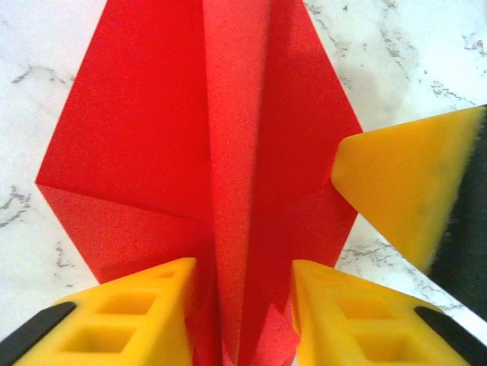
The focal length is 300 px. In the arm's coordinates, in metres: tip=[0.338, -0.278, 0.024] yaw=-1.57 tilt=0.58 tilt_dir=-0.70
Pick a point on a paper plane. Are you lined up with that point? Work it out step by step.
Paper plane: at (151, 136)
Spot straight below the gripper: (241, 270)
Offset right in the picture ≈ -0.027 m
Offset up in the picture ≈ 0.043 m
Picture right, in the arm's axes = (cos(yaw), sin(yaw)) = (cos(-1.57), sin(-1.57)) = (0.001, -1.000)
Picture up, in the arm's axes = (-sin(yaw), cos(yaw)) = (1.000, 0.001)
Move = offset right * picture right + offset up * picture up = -0.027 * (0.001, -1.000) + 0.043 * (1.000, 0.001) = (0.043, 0.027) m
Target = tip + move = (0.338, -0.278) + (0.043, 0.027) = (0.381, -0.251) m
Distance to move = sqrt(0.043^2 + 0.027^2) = 0.051 m
Lined up (within 0.02 m)? 0.051 >= 0.02, so no
